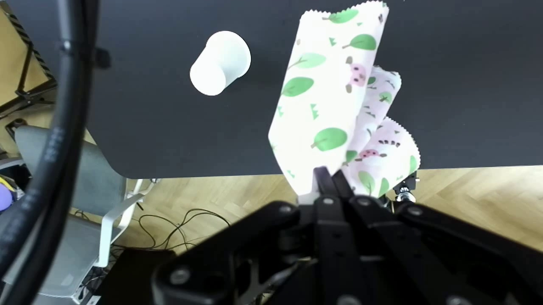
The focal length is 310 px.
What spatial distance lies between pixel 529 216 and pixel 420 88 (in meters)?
1.54

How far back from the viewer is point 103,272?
232.8cm

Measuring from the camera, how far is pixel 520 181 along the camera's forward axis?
1500 millimetres

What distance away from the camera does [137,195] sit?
1522 mm

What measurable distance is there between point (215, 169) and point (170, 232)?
1751 millimetres

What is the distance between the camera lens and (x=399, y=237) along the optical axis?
9.8 centimetres

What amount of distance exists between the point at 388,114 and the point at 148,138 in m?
0.55

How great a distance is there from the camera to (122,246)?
2.57m

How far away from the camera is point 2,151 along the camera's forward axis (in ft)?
6.88

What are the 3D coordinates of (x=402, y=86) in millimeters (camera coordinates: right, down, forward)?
(235, -123, 566)

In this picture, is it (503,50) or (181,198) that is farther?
(181,198)

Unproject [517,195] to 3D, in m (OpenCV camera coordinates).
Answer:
(1.211, 0.206, 1.545)

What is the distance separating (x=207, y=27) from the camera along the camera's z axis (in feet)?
1.86

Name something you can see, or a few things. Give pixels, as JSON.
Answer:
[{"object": "tea towel", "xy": [326, 89]}]

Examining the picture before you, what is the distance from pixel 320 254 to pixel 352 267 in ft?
0.03

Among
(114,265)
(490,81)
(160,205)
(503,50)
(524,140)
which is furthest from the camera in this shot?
(114,265)

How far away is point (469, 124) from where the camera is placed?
0.59m

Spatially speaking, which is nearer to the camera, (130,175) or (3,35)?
(130,175)
